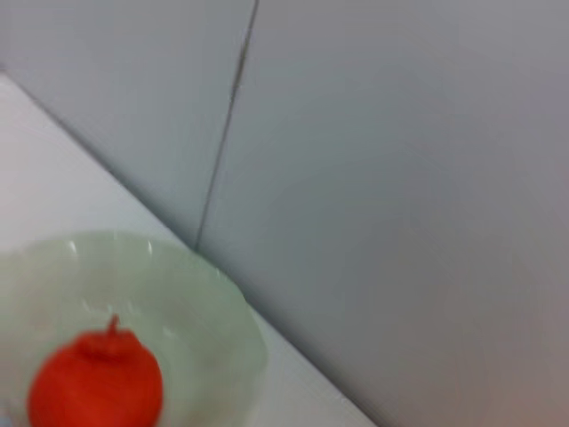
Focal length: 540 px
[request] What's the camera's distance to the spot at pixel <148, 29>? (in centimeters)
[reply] 53.3 centimeters
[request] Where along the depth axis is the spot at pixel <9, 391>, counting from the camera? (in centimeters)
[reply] 37.8 centimeters
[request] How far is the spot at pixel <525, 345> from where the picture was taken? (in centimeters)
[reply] 37.9 centimeters
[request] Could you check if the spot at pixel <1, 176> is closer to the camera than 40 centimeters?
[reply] nope
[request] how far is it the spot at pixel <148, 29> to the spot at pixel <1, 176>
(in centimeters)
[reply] 22.1 centimeters
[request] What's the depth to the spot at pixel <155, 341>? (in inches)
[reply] 18.0 inches
